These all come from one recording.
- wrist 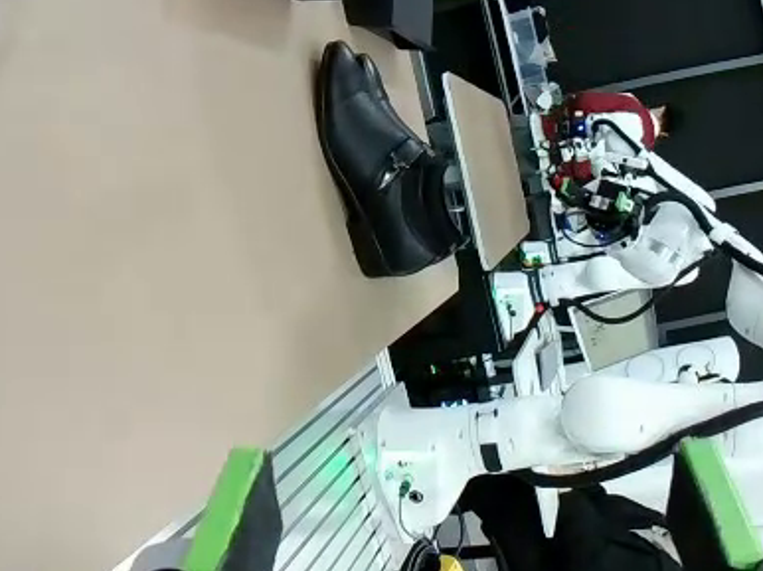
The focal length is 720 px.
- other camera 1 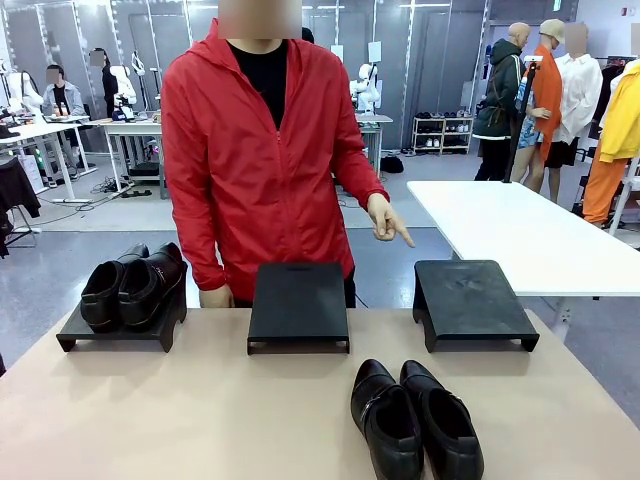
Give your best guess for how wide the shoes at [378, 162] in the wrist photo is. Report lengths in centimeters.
10.8
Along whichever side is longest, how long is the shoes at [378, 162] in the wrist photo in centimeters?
26.5
